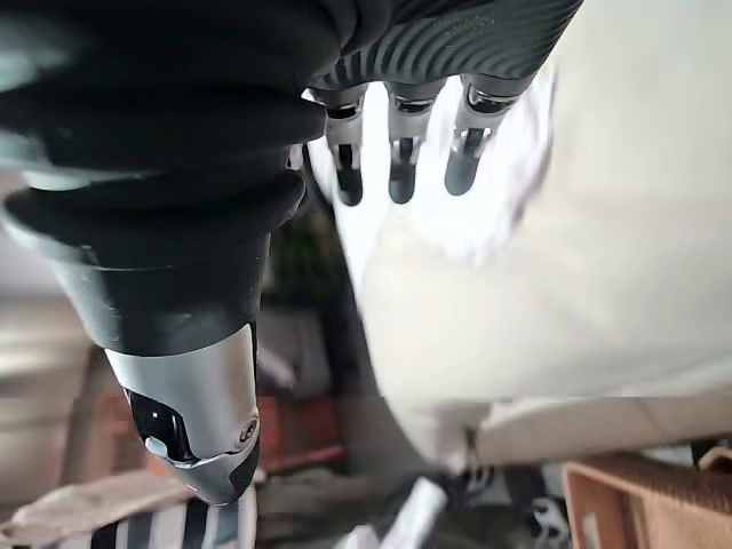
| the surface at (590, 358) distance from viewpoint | 18.4 inches |
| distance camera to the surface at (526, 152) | 16.2 inches |
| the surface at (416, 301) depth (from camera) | 27.3 inches |
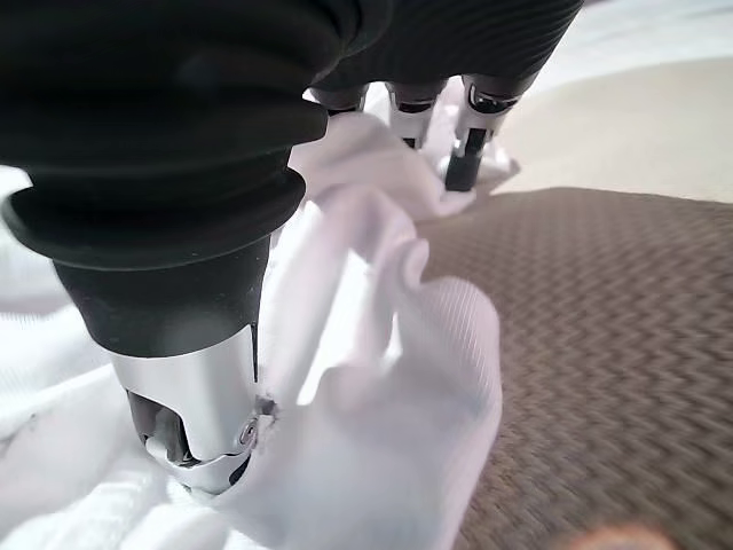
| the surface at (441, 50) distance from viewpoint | 3.3 inches |
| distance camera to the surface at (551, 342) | 4.2 inches |
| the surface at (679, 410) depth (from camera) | 3.3 inches |
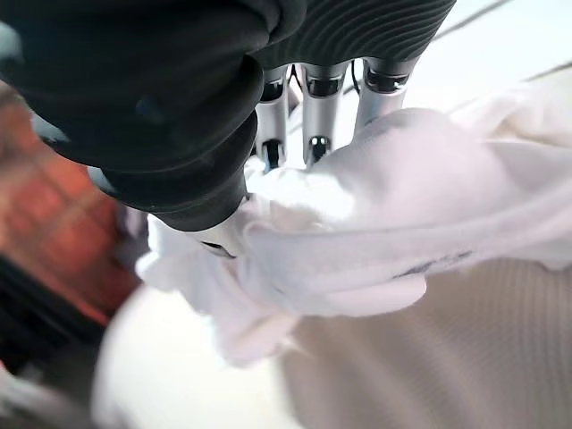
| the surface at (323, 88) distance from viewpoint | 4.7 inches |
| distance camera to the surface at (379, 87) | 4.4 inches |
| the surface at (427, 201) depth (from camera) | 3.9 inches |
